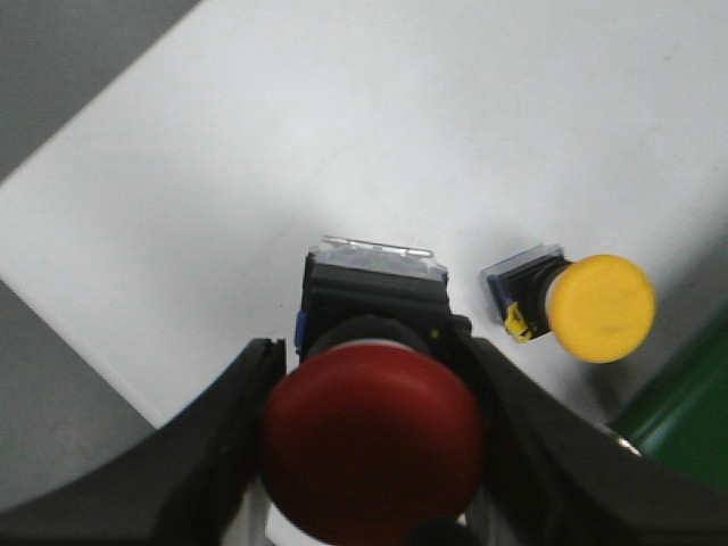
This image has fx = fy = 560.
[INFO] extra depth of point (x=585, y=407) over point (x=116, y=476): 21.1cm
[INFO] depth reading for point (x=513, y=356): 27.4cm
[INFO] point (x=387, y=73) depth (from camera): 25.6cm
[INFO] viewer distance to point (x=255, y=230): 25.3cm
[INFO] depth at point (x=486, y=56): 26.1cm
[INFO] viewer distance to point (x=601, y=358): 19.9cm
